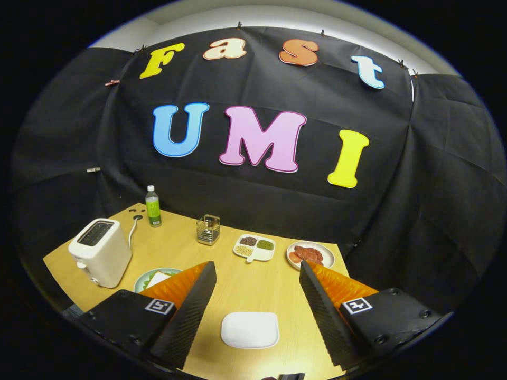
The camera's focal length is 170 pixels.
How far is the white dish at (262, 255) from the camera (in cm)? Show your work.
Real size ≈ 15.4 cm
Edge pixels: (234, 244), (273, 254)
Size in the image = √((273 − 234)² + (254 − 244)²) = 40 px
Distance = focal length × real size ÷ size in the image = 170 × 15.4 ÷ 40 = 65.5 cm
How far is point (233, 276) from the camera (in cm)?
49.8
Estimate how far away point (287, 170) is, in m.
0.75
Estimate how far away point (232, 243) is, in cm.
68.0
